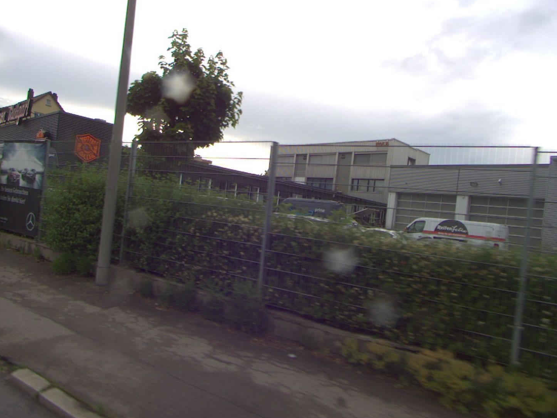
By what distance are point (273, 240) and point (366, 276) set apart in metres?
1.20

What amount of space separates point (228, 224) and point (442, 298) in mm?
2618

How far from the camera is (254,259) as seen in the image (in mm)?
4785

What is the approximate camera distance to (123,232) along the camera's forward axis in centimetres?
569

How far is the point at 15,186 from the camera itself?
7448 mm

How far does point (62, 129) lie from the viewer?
17.1m

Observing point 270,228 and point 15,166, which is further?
point 15,166

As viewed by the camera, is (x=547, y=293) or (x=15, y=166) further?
(x=15, y=166)

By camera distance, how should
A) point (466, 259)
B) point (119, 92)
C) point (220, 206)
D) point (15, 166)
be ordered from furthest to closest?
point (15, 166) → point (119, 92) → point (220, 206) → point (466, 259)

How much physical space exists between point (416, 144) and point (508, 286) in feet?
4.82

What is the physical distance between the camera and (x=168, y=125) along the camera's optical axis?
8.69m

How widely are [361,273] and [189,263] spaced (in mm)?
2304

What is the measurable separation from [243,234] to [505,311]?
281 cm

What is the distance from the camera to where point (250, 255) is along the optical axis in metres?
4.71

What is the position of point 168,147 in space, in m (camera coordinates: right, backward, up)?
(-2.39, -8.10, 1.28)

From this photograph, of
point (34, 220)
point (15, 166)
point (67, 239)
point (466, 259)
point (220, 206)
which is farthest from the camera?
point (15, 166)

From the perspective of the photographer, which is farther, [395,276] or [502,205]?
[502,205]

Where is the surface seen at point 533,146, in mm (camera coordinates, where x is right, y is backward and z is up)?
(2138, -3350, 506)

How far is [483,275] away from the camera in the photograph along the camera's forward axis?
354 cm

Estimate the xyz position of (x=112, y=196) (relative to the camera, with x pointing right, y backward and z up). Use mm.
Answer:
(-2430, -5389, 171)

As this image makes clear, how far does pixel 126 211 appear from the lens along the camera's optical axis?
569 centimetres

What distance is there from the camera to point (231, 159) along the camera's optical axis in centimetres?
474

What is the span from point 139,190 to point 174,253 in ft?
4.90
